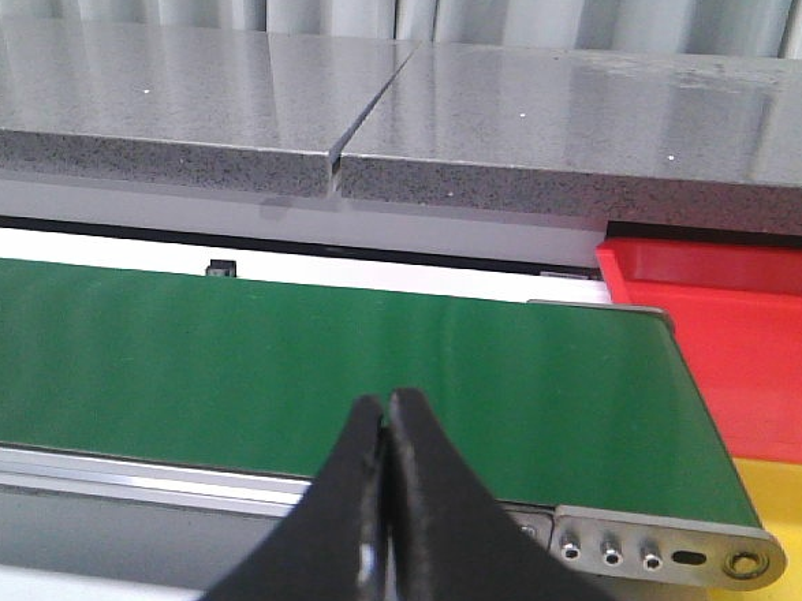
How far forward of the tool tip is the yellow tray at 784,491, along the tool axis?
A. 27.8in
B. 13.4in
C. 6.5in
C. 6.5in
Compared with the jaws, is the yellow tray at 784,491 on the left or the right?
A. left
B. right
B. right
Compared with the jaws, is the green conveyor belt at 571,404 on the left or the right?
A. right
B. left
A. right
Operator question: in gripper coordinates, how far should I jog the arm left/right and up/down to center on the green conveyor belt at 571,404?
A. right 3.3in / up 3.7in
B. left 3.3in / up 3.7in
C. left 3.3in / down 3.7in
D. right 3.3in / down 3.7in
D. right 3.3in / down 3.7in
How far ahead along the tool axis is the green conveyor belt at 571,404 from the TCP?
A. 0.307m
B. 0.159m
B. 0.159m
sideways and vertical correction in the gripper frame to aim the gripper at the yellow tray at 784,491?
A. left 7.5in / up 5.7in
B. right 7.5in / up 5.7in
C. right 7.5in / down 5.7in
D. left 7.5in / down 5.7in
C. right 7.5in / down 5.7in
